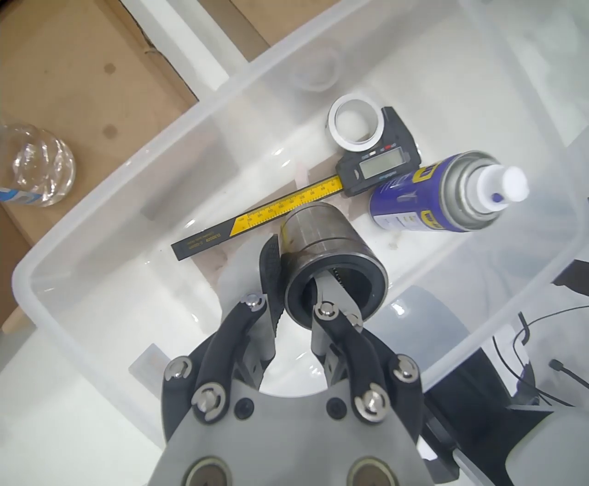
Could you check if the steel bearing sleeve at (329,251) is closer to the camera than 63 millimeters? No
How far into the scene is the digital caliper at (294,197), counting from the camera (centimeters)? 19.4 centimeters
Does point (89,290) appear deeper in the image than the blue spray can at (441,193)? Yes
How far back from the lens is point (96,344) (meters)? 0.207 meters
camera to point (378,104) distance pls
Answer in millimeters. 199 millimeters
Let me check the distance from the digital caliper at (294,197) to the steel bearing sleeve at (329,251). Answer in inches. 3.8 inches
